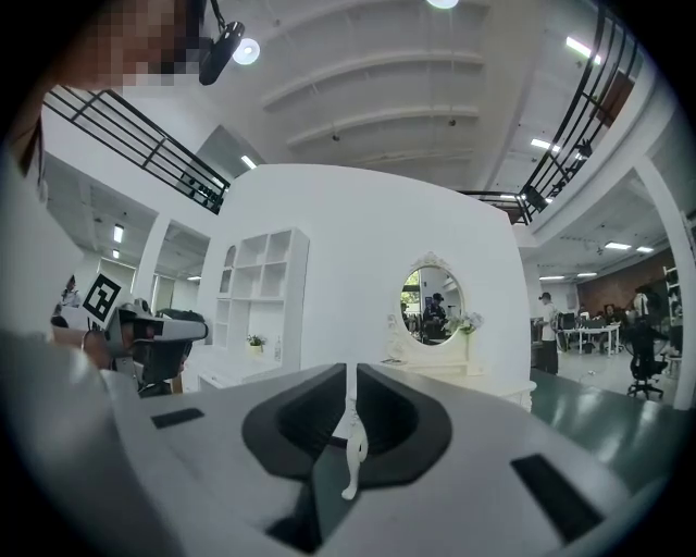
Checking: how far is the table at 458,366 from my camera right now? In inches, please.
Roughly 35.5in.
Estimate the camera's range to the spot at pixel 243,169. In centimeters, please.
Roughly 360.5cm.
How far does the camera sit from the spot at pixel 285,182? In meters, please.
Roughly 2.006m.
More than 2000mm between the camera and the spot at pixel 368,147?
Yes.
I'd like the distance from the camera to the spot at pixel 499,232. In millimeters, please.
Roughly 1078mm.
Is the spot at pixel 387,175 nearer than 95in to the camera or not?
Yes.
